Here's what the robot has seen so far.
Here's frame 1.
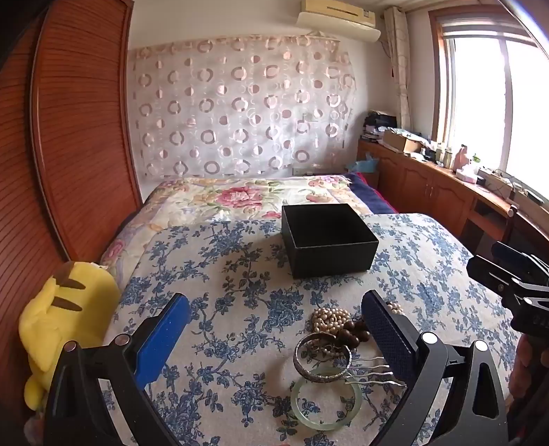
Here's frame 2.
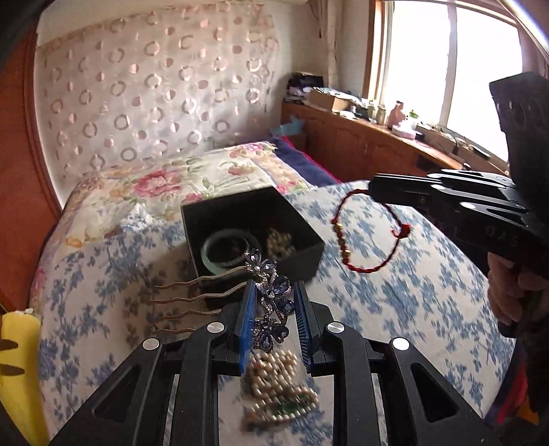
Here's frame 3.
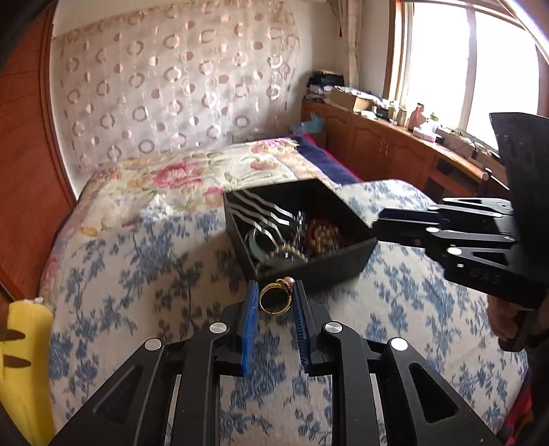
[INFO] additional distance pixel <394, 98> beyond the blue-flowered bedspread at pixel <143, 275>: 1318 mm.
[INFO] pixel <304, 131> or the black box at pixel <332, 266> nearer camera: The black box at pixel <332, 266>.
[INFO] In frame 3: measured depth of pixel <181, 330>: 168 mm.
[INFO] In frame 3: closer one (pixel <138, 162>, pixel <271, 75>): Pixel <138, 162>.
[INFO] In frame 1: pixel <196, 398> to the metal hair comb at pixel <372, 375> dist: 184 mm.
